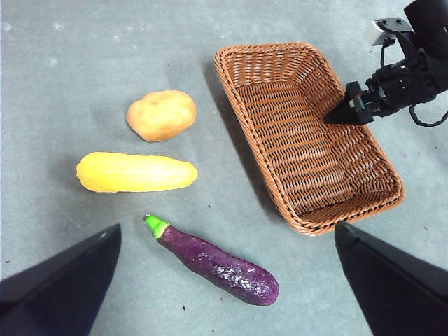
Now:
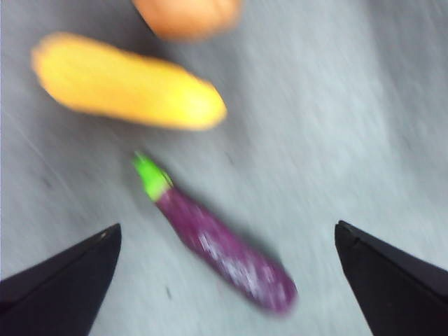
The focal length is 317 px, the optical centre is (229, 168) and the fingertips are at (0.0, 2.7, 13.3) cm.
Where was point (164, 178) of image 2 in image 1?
[165, 223]
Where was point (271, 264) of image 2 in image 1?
[255, 267]
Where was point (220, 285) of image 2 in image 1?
[220, 293]
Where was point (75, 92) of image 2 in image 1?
[102, 182]
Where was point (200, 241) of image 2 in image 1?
[200, 260]
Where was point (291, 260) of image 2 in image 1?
[270, 266]
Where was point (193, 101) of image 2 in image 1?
[177, 171]
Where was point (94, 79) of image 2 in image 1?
[114, 171]
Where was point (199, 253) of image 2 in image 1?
[201, 268]
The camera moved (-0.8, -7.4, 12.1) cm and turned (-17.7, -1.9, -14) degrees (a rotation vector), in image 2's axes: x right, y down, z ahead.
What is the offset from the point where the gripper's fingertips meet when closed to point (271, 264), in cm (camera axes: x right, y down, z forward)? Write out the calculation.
Match in image 1: (255, 267)
Lens distortion: small
With the camera's turn undone = (255, 267) rotated by (17.7, 1.9, 14) degrees = (252, 171)
Disparity in y = 171 − 264 = -93 px
Pixels from centre = 171 − 168 = 3 px
Depth = (focal length × move down − pixels from centre × move ahead) / disparity = (317 × (-7.4) − 3 × 12.1) / (-93) = (-2345.8 − 36.3) / (-93) = -2382.1 / (-93) = 25.6 cm
Right of the camera = (x − centre x) × depth / focal length = (271 − 229) × 25.6 / 317 = 3.4 cm
Down from the camera = (y − centre y) × depth / focal length = (264 − 168) × 25.6 / 317 = 7.8 cm
From the fingertips = (right, down, depth) − fingertips = (3.4, 7.8, 25.6) − (0.0, 2.7, 13.3) = (3.4, 5.1, 12.3) cm
Between the fingers? no
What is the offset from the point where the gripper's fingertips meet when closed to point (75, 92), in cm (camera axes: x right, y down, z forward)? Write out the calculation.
Match in image 1: (102, 182)
Lens distortion: small
With the camera's turn undone = (102, 182) rotated by (17.7, 1.9, 14) degrees = (121, 52)
Disparity in x = 121 − 75 = 46 px
Pixels from centre = 121 − 229 = -108 px
Depth = (focal length × move right − pixels from centre × move ahead) / disparity = (317 × (-0.8) − (-108) × 12.1) / 46 = (-253.6 − (-1306.8)) / 46 = 1053.2 / 46 = 22.9 cm
Right of the camera ≈ -11.0 cm
Down from the camera ≈ -5.5 cm
From the fingertips = (right, down, depth) − fingertips = (-11.0, -5.5, 22.9) − (0.0, 2.7, 13.3) = (-11.0, -8.2, 9.6) cm
Between the fingers? no
